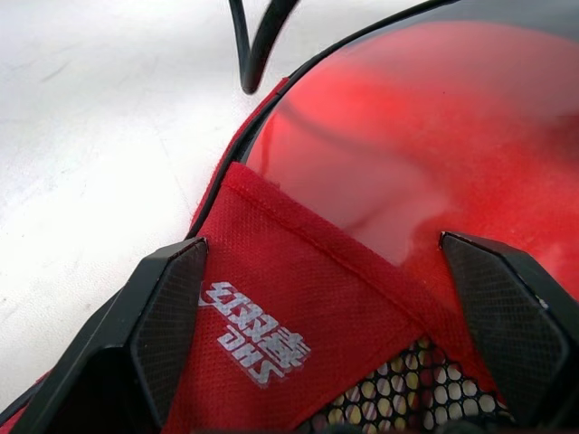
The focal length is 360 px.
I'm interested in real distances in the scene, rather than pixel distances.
Distance of the spot at pixel (403,413) relative to the spot at pixel (487,385)? Answer: 2.1 centimeters
Give me the difference in range between the spot at pixel (23,127) and the spot at pixel (487,385), the first being farther. Answer: 8.6 centimeters
Would you say the spot at pixel (403,413) sits under 3.6 centimeters away from the camera? Answer yes or no. Answer: No
Nearer to camera: the spot at pixel (168,137), or the spot at pixel (202,295)? Answer: The spot at pixel (202,295)
How far away from the viewer does the spot at pixel (417,271) sit? Answer: 9.8 centimeters
